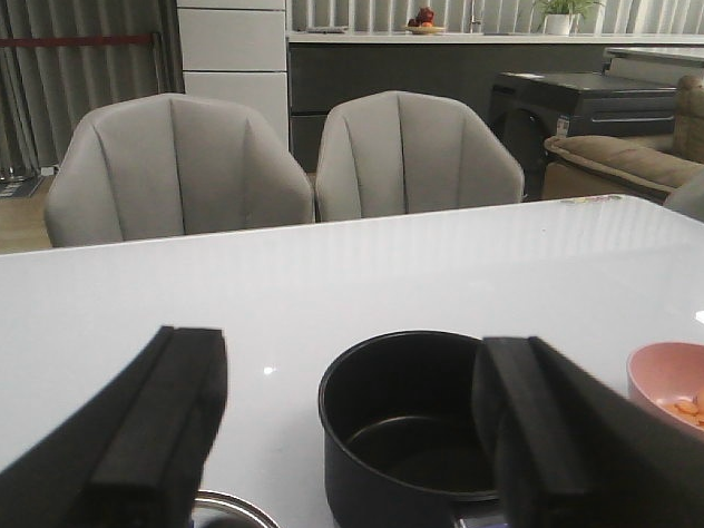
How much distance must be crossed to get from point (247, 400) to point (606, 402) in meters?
0.463

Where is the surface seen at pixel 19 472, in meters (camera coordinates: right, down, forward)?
(-0.042, 0.026, 0.071)

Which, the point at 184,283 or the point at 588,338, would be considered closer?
the point at 588,338

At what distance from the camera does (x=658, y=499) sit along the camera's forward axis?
68 mm

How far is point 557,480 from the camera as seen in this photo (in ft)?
0.254

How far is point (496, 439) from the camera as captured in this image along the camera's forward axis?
0.318ft

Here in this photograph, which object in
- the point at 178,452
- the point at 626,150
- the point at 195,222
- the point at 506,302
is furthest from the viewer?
the point at 626,150

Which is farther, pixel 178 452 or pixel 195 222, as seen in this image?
pixel 195 222

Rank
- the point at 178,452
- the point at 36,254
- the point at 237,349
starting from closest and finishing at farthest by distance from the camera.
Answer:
the point at 178,452
the point at 237,349
the point at 36,254

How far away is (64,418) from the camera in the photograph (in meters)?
0.494

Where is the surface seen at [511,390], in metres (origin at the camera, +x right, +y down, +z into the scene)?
(0.027, 0.021, 0.093)

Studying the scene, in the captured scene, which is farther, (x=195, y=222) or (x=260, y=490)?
(x=195, y=222)

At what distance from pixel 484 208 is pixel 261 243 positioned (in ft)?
1.388

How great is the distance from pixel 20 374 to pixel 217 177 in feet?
2.083

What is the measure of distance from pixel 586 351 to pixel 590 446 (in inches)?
22.36

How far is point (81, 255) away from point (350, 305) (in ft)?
1.345

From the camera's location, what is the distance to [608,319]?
2.178ft

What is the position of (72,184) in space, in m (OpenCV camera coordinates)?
(-0.487, -0.139, 0.957)

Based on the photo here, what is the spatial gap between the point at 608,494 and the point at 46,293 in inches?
29.40

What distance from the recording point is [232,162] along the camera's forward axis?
1108mm

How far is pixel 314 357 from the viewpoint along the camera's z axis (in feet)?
1.903

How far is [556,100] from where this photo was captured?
2.034m

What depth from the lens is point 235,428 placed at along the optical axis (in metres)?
0.480
